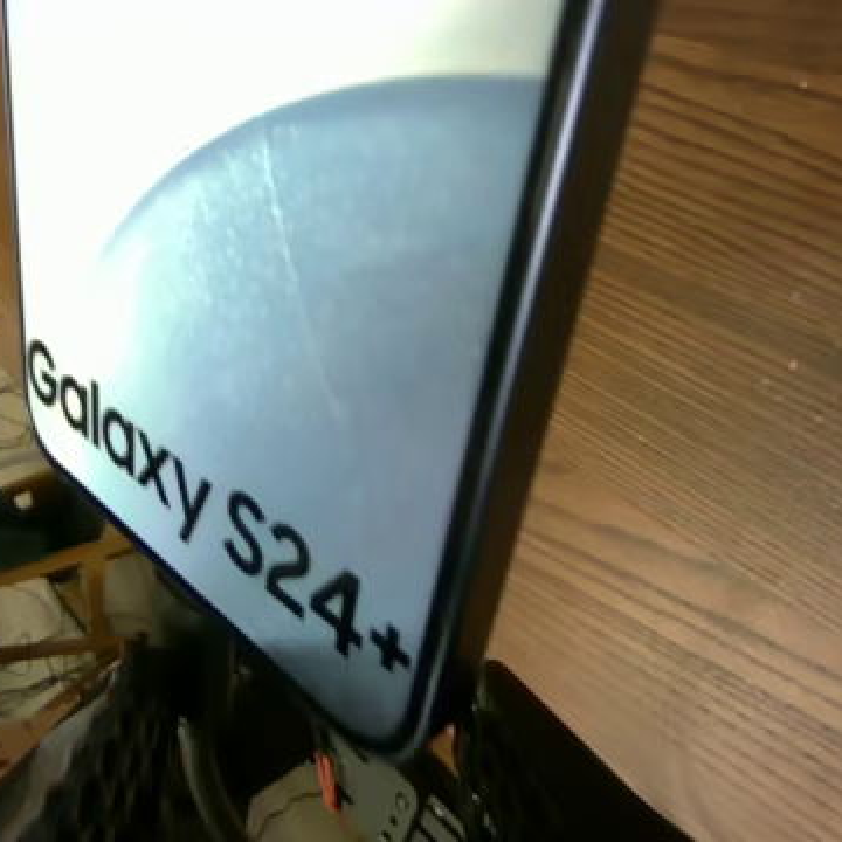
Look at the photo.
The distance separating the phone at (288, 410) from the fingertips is 4 centimetres.
